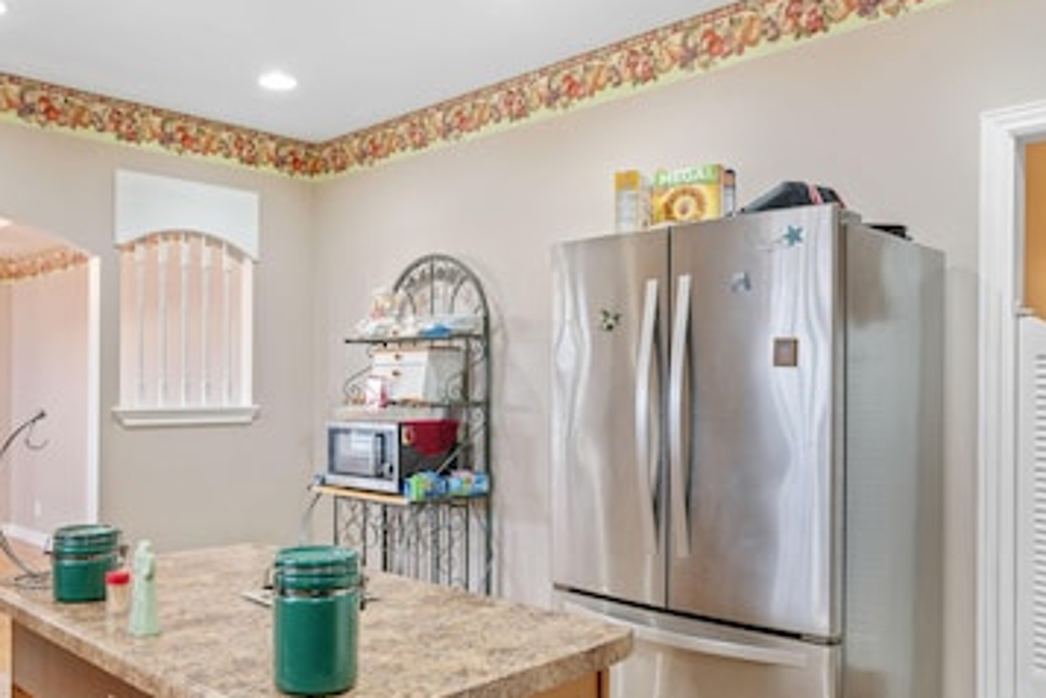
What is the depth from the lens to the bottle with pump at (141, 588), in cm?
160.6
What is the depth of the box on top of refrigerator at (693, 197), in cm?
306.8
